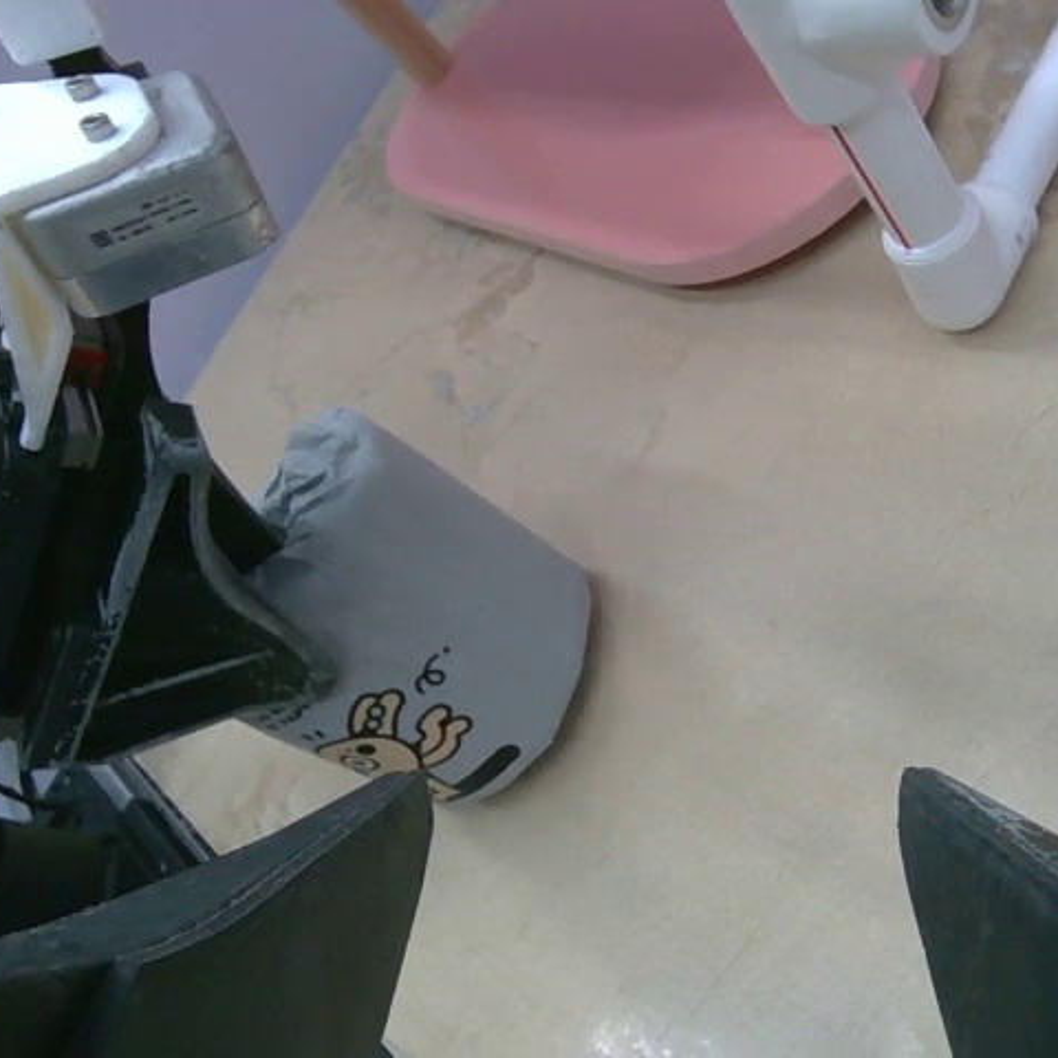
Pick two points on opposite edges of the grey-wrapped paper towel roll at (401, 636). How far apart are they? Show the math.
Real size ≈ 10.1 cm
Opposite edges: (348, 765), (464, 486)
Size in the image = sqrt((464 - 348)^2 + (765 - 486)^2) = 302 px
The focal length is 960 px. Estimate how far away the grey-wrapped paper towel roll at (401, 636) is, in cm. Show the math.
Depth = focal length * real size / size in the image = 960 * 10.1 / 302 = 32.1 cm
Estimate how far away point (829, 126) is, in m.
0.270
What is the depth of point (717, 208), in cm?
41.2
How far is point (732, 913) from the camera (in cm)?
30.6
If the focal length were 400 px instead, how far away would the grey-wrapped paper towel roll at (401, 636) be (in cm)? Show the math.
Depth = focal length * real size / size in the image = 400 * 10.1 / 302 = 13.4 cm
